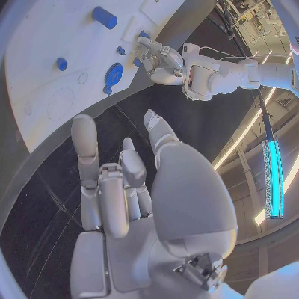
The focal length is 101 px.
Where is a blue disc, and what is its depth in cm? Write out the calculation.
Location: (114, 74)
Opposite edges: (107, 87), (119, 63)
Size in the image = sqrt((119 - 107)^2 + (87 - 63)^2) = 27 px
Real size ≈ 6.1 cm
Depth = focal length * real size / size in the image = 101 * 6.1 / 27 = 22.8 cm
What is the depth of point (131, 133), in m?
0.874
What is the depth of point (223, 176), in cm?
272.2
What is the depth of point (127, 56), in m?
0.227
